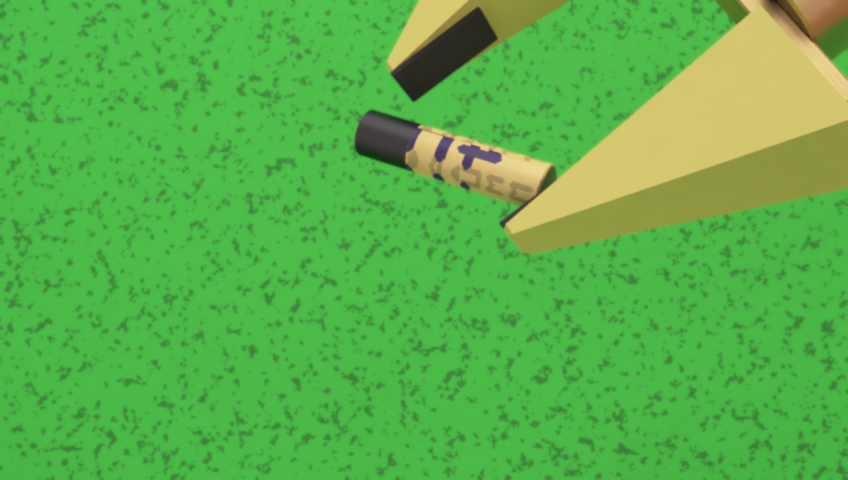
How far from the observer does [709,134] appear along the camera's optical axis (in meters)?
0.270

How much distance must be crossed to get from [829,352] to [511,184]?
0.815 feet

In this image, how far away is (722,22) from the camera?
515mm

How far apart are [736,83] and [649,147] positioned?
0.81 inches

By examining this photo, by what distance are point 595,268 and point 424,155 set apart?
8.46 inches

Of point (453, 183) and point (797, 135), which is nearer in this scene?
point (797, 135)

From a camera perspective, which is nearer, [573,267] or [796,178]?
[796,178]

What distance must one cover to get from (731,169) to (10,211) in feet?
1.025

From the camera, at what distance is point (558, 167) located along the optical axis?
50.8cm

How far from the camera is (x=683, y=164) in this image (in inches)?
10.70

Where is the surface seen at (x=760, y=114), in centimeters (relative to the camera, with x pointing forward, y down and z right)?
(26.7, -2.4, 6.4)

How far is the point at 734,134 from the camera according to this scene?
0.880ft

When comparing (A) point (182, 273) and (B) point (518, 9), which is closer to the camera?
(B) point (518, 9)

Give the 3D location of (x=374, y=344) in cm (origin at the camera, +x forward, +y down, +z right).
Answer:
(50.0, 3.7, -1.8)

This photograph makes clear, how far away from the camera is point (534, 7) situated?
0.316 meters

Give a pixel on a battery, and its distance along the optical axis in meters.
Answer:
(452,158), 0.297 meters

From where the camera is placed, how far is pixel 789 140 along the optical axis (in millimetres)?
264

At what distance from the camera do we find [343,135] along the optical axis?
50.9 centimetres
